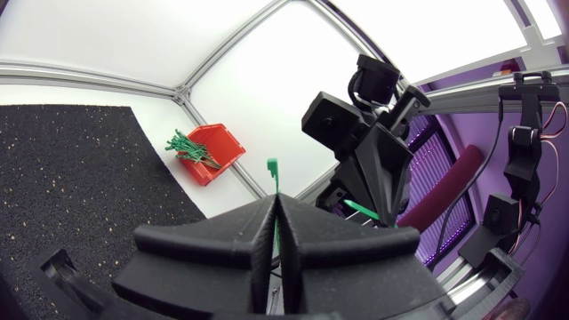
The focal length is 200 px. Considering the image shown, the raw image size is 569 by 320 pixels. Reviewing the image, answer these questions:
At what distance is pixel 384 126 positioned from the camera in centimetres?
16.2

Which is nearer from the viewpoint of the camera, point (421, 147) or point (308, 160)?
point (308, 160)

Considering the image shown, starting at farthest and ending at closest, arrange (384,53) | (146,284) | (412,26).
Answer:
(384,53)
(412,26)
(146,284)

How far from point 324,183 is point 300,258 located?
796mm

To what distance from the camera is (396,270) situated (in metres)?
0.033

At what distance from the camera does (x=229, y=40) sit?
0.785 meters

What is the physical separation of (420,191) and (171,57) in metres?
3.233

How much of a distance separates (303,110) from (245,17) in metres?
0.487

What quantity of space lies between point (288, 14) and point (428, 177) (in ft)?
9.548

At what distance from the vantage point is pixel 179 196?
44.9 centimetres

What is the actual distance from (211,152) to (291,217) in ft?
2.374

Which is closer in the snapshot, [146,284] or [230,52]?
[146,284]

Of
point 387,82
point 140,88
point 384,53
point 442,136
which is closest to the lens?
point 387,82

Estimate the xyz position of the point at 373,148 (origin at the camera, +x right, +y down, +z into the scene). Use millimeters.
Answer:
(75, 3, 143)

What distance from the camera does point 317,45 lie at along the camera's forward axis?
0.771m

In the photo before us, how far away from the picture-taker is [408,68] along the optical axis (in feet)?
1.963

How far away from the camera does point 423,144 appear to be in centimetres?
230.6

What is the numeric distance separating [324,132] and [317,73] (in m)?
0.663

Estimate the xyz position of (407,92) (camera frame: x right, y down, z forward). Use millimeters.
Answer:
(119, -48, 150)

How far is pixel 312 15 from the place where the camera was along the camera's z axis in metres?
0.755

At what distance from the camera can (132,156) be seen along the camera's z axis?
0.388 metres

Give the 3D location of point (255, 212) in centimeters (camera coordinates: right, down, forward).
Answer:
(-0.8, 2.5, 7.3)

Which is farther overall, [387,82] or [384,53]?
[384,53]
